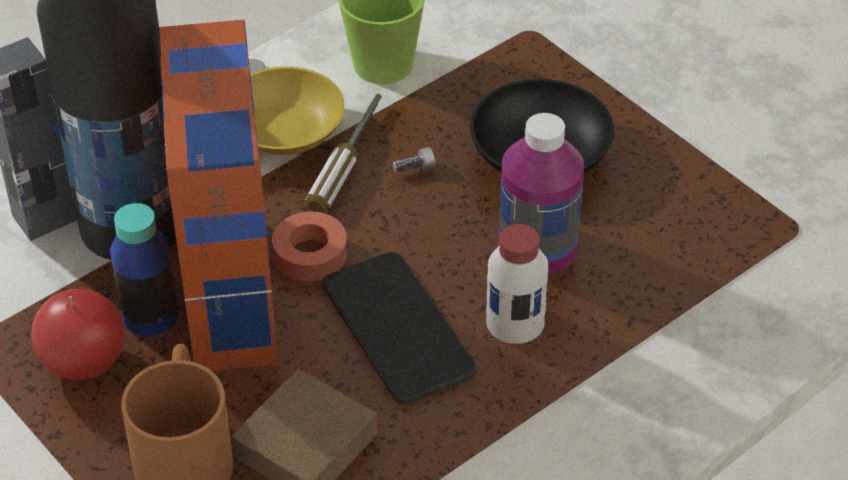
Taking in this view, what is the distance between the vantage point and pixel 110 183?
1.461 m

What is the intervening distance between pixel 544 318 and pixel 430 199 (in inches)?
6.59

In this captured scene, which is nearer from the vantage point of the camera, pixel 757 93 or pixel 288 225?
pixel 288 225

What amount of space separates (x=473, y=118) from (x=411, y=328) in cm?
22.4

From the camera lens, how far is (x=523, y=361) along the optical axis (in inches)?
57.17

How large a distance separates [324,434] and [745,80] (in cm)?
55.6

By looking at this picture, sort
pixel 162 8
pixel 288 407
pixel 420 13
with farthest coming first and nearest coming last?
pixel 162 8, pixel 420 13, pixel 288 407

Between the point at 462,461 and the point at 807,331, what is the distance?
0.992ft

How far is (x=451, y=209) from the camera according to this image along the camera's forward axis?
5.141 ft

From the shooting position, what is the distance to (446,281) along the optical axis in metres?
1.510

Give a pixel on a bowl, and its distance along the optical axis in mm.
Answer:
(534, 97), 1636 mm

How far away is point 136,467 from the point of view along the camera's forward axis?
134.7 cm

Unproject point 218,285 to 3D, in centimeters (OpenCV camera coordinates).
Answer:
(-15.1, 3.3, 137.6)

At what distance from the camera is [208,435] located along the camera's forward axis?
131.4 centimetres

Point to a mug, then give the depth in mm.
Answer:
(175, 413), 1389 mm

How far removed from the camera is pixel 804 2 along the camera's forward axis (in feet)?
5.764

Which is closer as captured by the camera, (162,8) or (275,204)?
(275,204)

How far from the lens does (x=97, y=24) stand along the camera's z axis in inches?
53.32

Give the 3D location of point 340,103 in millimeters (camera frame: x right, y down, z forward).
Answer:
(-72, -118, 1617)
